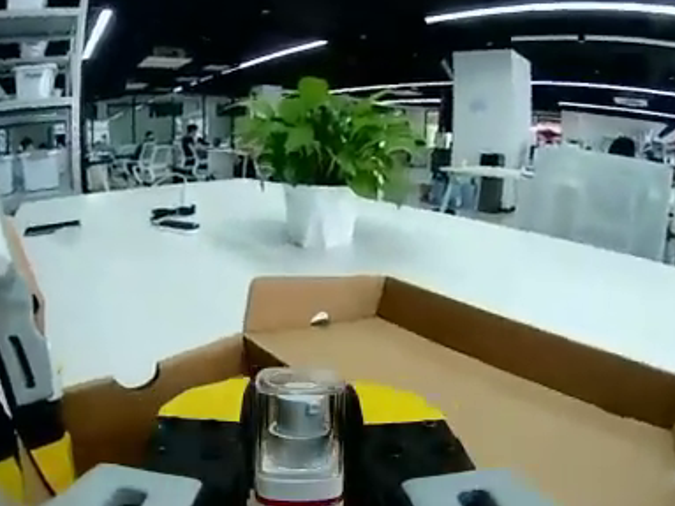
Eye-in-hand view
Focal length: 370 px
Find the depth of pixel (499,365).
0.27 m

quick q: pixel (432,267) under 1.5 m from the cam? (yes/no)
yes

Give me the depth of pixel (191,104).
4.68 m

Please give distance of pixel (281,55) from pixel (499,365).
5.35 m

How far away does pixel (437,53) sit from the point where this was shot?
4.78 m

